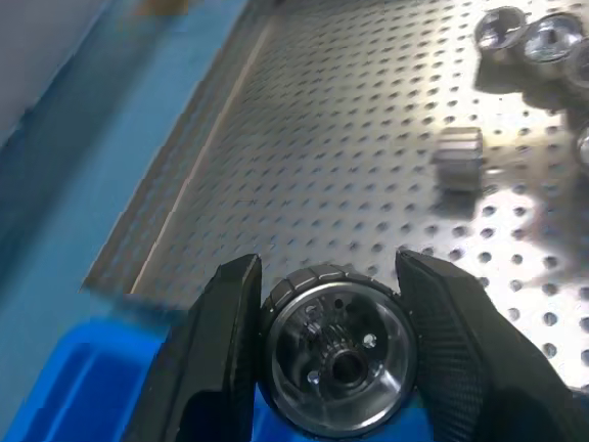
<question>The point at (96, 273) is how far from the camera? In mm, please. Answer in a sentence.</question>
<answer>In this image, the depth of the point at (96, 273) is roughly 290 mm.</answer>
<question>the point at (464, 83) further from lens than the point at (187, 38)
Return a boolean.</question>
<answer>False</answer>
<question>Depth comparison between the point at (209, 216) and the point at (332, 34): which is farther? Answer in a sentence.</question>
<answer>Of the point at (209, 216) and the point at (332, 34), the more remote from the camera is the point at (332, 34).</answer>
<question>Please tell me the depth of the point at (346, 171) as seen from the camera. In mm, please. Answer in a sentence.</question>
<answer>Relative to the camera, the point at (346, 171) sits at a depth of 289 mm.</answer>
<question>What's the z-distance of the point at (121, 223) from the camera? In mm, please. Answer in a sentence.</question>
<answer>The point at (121, 223) is at a depth of 308 mm.</answer>
